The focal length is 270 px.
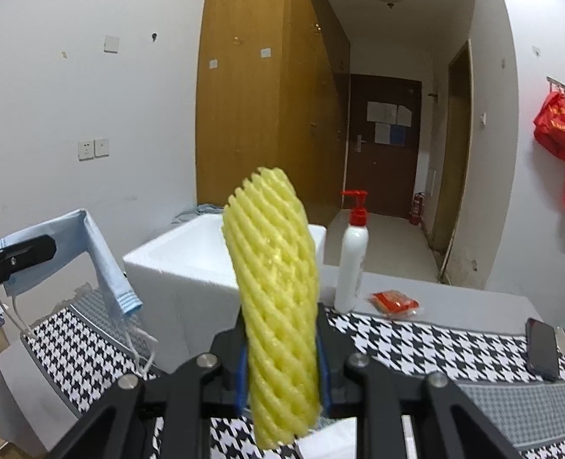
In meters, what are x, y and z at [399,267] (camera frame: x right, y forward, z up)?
(1.060, 2.222, -0.336)

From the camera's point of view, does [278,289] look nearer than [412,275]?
Yes

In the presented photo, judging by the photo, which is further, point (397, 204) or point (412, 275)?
point (397, 204)

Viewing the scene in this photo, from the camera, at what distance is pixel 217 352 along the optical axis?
8.0cm

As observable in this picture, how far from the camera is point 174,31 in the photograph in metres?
1.161

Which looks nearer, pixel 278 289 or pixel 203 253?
pixel 278 289

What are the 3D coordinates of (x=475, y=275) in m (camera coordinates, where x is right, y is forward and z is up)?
(1.173, 1.285, -0.263)

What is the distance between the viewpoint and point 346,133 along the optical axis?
11.835 feet

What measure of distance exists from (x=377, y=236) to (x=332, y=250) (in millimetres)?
759

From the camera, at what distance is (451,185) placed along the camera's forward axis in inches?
90.54

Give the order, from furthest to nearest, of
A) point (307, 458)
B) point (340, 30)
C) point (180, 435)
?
1. point (340, 30)
2. point (307, 458)
3. point (180, 435)

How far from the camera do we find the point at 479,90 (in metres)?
1.283

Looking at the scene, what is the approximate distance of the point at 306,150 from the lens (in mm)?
1957

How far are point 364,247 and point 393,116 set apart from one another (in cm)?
363.3

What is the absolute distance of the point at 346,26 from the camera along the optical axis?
257.8 centimetres

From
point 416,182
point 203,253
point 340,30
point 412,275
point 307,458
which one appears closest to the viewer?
point 307,458

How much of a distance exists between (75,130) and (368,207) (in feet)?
12.227

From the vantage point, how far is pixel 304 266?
0.100 metres

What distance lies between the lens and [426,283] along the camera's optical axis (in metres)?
0.509

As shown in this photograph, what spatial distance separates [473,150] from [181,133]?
6.589 feet

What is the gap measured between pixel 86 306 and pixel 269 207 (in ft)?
1.575

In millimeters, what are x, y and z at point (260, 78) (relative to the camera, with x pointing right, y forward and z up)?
(-123, 1340, 862)

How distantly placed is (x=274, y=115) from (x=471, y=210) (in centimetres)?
145.3
